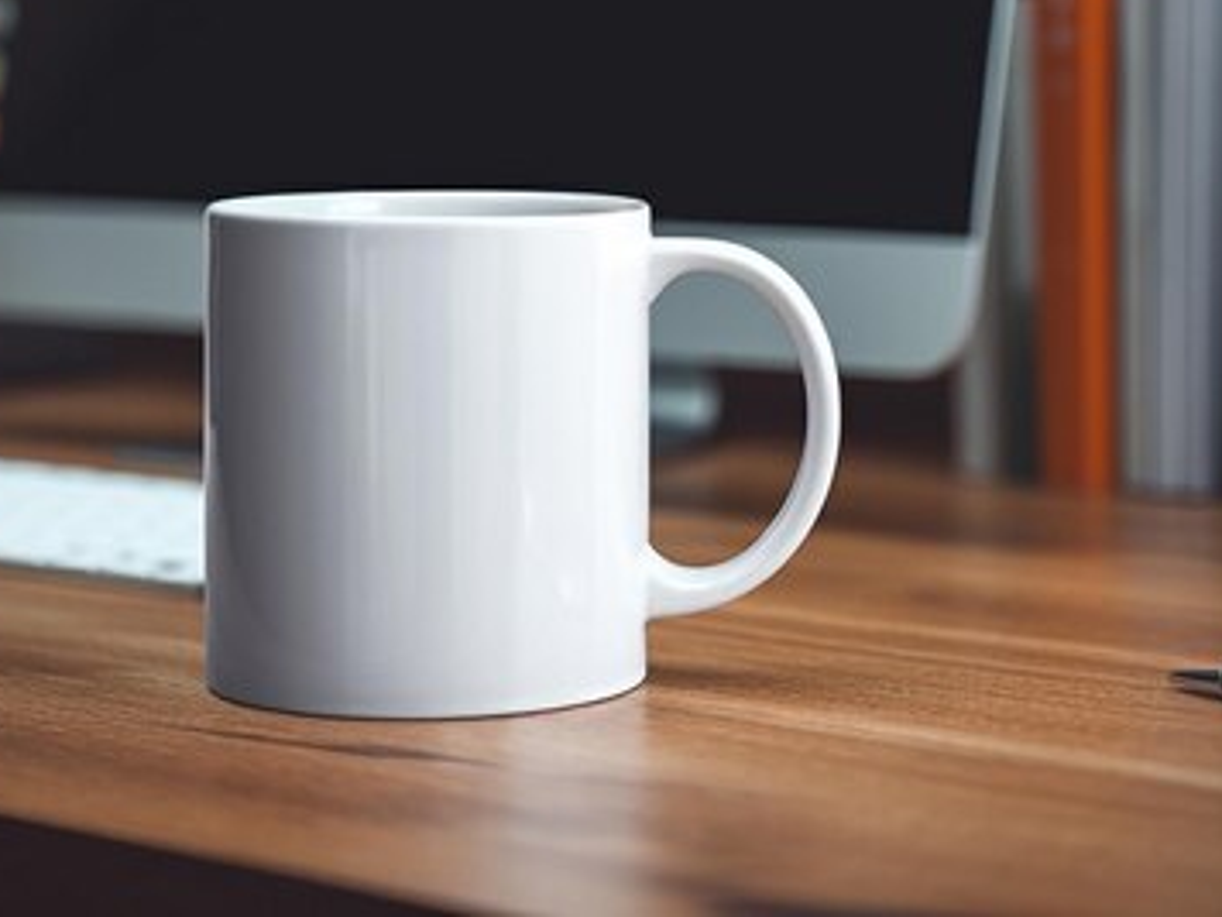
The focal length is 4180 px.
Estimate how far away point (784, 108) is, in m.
0.962
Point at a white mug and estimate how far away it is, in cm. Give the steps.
Pixel: (454, 448)
Opposite edges: (207, 558), (804, 297)
Span in pixels = √((804 − 207)² + (558 − 297)²) = 652 px
Actual span ≈ 11.8 cm
Distance = focal length × actual span / span in pixels = 4180 × 11.8 / 652 = 75.7 cm
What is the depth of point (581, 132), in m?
0.993
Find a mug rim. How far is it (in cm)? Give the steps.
Pixel: (423, 207)
Opposite edges: (207, 207), (647, 207)
Span in pixels = 647 − 207 = 440 px
Actual span ≈ 8.3 cm
Distance = focal length × actual span / span in pixels = 4180 × 8.3 / 440 = 78.8 cm
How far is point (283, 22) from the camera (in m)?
1.039
